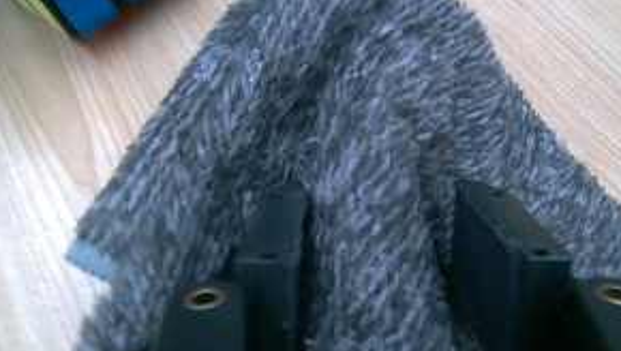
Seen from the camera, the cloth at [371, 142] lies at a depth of 11.8 centimetres.
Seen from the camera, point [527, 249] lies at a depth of 7.0 centimetres.
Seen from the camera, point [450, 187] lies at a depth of 12.4 centimetres.
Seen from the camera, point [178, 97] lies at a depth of 11.4 centimetres.
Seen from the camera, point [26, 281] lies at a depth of 13.2 centimetres.
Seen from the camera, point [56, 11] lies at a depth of 14.7 centimetres.
